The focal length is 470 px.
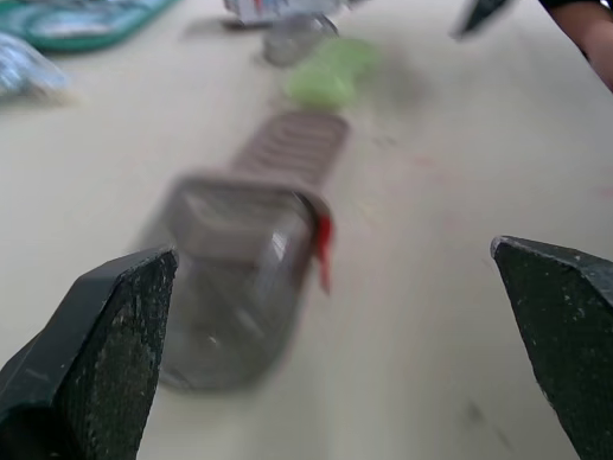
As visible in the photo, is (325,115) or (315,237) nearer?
(315,237)

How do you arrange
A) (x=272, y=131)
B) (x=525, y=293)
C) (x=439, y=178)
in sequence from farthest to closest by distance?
1. (x=272, y=131)
2. (x=439, y=178)
3. (x=525, y=293)

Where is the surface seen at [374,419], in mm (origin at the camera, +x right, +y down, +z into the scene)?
(22, 61, 153)

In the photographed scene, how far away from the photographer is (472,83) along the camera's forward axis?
321 millimetres

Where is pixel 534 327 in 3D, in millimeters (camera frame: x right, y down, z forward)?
(43, 18, 89)

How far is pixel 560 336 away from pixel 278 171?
194mm

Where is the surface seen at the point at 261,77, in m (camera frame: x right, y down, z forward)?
(-0.035, -0.120, 0.361)

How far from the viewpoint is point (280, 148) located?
275 mm

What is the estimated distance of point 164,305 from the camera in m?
0.094

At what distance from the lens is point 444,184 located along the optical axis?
241 mm

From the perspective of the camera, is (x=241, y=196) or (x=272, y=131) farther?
(x=272, y=131)

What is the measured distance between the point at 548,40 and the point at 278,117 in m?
0.233

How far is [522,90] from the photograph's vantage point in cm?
30.9

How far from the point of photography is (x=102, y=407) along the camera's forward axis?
2.53 inches

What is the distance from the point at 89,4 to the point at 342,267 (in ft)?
1.611

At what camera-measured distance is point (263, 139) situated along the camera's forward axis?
0.286 m

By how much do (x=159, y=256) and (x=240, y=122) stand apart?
23.3 centimetres

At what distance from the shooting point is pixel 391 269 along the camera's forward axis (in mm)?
201

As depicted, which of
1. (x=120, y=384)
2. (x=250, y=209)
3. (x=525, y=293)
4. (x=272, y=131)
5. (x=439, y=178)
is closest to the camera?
(x=120, y=384)

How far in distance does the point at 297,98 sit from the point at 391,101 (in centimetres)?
6.5

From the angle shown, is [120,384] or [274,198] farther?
[274,198]

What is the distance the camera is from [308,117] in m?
0.300

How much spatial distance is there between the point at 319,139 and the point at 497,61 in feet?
0.544
